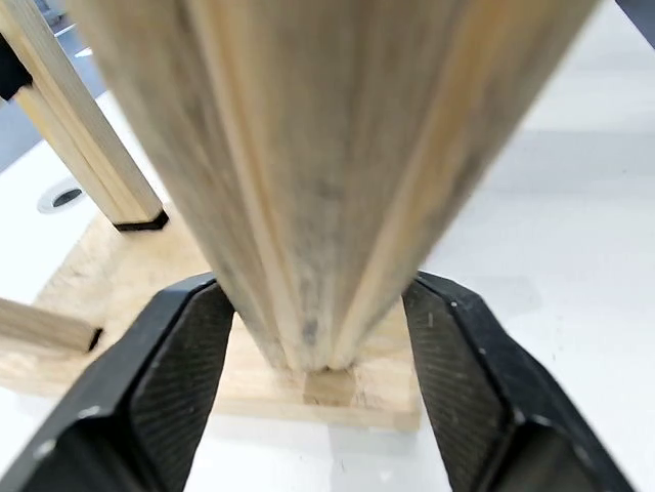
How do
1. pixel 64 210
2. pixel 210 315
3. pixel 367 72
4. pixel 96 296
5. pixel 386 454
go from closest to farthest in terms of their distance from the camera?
pixel 367 72 → pixel 210 315 → pixel 386 454 → pixel 96 296 → pixel 64 210

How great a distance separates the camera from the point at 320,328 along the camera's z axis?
88 mm

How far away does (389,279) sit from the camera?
72mm

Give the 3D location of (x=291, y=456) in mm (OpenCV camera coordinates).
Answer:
(-16, 86, 138)

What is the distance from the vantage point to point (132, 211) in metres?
0.22

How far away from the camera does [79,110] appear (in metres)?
0.17

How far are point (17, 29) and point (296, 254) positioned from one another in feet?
0.63

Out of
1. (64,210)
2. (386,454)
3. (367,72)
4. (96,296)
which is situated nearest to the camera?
(367,72)

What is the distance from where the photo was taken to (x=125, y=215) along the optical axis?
0.22 meters

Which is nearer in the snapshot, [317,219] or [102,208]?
[317,219]

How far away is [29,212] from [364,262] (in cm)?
39.1

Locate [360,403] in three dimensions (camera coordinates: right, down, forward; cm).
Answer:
(1.5, 6.1, 13.4)

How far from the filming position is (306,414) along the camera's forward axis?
14.3 centimetres

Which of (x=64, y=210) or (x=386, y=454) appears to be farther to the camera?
(x=64, y=210)

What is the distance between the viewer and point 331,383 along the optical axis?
0.14 metres

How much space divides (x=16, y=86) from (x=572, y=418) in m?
0.25

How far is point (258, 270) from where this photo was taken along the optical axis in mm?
67

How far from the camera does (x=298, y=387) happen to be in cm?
14.2

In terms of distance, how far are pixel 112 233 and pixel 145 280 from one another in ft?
0.24

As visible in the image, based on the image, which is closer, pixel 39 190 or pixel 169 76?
pixel 169 76

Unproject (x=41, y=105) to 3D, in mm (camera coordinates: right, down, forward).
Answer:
(-154, -85, 164)

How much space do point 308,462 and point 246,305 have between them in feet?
0.31

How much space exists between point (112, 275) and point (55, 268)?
0.09 meters
